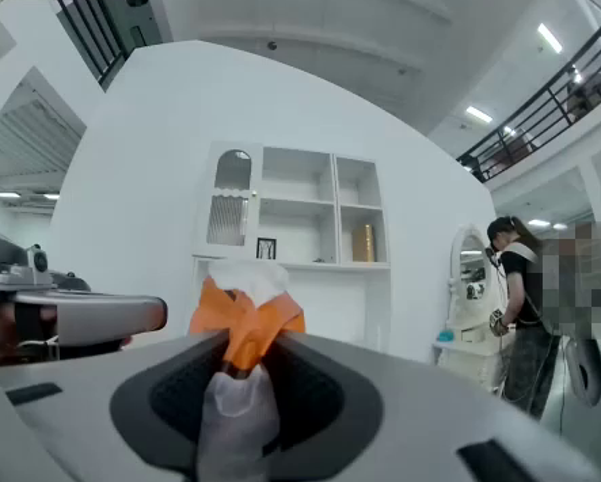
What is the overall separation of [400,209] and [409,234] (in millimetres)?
177

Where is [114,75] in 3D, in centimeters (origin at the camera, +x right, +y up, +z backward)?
(-182.0, 170.6, -113.8)

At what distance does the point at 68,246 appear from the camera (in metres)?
0.791

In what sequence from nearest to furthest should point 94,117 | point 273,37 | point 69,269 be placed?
point 69,269, point 94,117, point 273,37

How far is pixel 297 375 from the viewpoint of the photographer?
8.4 cm

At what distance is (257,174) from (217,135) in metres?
0.575

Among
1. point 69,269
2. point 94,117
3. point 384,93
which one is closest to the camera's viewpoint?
point 69,269

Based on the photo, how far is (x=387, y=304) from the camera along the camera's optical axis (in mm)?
1014

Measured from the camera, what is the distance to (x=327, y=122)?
1.441 m

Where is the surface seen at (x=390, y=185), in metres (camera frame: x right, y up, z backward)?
(0.658, 0.388, -1.440)

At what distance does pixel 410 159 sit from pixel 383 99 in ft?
11.796

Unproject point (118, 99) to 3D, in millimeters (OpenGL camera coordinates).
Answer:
(-1535, 1238, -1086)

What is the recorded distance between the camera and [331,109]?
1.495m

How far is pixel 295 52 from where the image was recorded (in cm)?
302.2

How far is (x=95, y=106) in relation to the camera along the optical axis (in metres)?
1.006

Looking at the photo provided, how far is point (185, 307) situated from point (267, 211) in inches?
27.00

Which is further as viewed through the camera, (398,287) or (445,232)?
(445,232)

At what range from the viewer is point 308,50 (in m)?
3.027

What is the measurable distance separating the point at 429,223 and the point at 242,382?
1.693 meters

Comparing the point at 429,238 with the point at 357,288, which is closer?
the point at 357,288

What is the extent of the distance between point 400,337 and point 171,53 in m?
3.153

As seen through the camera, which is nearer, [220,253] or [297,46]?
[220,253]

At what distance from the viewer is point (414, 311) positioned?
1.269 meters
